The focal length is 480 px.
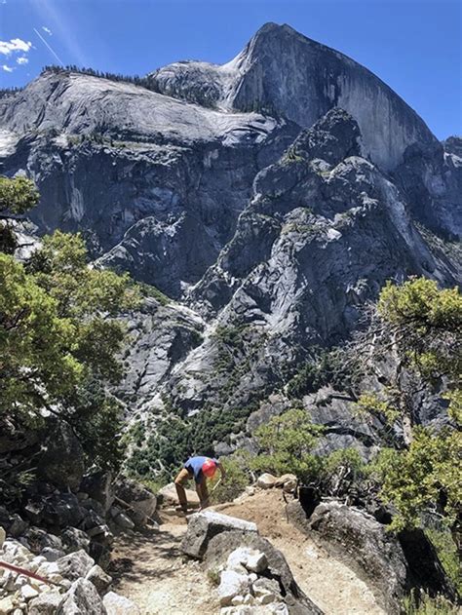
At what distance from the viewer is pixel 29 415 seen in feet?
33.1

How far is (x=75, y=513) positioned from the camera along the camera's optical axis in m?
9.91

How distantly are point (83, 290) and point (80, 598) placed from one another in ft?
37.1

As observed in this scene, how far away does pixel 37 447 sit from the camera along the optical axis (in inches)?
449

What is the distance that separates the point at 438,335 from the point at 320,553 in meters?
5.56

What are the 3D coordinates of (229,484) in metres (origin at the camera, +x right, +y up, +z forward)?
(-0.06, -6.69, 17.92)

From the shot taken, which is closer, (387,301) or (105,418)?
(387,301)

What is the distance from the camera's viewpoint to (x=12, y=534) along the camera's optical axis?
819 centimetres

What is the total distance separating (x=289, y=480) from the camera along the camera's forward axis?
45.6ft

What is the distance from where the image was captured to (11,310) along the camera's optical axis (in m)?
8.68

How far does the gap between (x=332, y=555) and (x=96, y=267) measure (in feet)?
44.8

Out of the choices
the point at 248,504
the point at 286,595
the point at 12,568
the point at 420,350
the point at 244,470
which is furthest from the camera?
the point at 244,470

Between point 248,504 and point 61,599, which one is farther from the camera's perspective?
point 248,504

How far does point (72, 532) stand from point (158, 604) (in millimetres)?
2262

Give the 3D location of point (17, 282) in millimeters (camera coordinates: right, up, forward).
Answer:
(-4102, 486, 9117)

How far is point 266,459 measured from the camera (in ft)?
59.4

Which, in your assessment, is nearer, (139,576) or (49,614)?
(49,614)

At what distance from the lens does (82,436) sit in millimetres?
14117

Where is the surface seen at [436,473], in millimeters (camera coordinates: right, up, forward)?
(3482, -2812, 8070)

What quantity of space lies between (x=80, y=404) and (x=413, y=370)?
9983mm

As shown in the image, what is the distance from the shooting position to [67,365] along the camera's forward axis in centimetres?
973

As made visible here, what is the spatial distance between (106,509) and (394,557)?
23.1ft

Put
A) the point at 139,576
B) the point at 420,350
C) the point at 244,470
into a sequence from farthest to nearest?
1. the point at 244,470
2. the point at 420,350
3. the point at 139,576
